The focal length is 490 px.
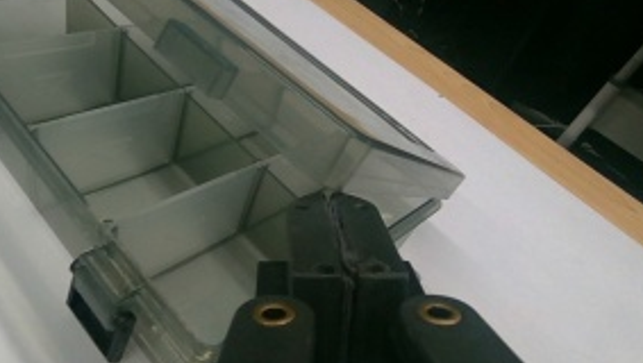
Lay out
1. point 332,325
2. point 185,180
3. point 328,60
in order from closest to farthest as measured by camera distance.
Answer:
point 332,325 < point 185,180 < point 328,60

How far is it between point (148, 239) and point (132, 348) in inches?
1.45

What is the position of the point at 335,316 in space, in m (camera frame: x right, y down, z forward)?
(0.002, 0.022, 0.079)

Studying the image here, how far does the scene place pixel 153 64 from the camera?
0.209 metres

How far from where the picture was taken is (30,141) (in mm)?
151

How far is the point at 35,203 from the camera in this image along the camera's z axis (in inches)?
7.01

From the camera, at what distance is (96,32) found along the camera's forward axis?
208mm

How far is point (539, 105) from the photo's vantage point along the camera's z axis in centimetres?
200.4

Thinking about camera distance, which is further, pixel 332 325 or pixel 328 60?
pixel 328 60

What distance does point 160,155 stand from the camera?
0.213 m

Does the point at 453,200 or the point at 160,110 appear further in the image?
the point at 453,200

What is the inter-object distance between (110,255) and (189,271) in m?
0.057

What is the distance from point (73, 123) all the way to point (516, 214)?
23.9 centimetres

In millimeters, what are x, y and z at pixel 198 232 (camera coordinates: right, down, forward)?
(-46, 19, 182)

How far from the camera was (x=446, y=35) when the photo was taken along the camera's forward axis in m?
2.003

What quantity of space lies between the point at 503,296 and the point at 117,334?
0.586ft

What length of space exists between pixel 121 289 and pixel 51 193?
4.7cm

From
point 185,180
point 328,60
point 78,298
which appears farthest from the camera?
point 328,60

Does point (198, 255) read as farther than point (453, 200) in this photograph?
No

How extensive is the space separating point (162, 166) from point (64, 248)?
0.059 m

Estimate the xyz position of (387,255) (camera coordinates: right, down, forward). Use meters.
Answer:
(0.011, 0.013, 0.086)

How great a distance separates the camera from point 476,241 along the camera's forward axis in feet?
0.862

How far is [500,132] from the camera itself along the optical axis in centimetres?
40.6
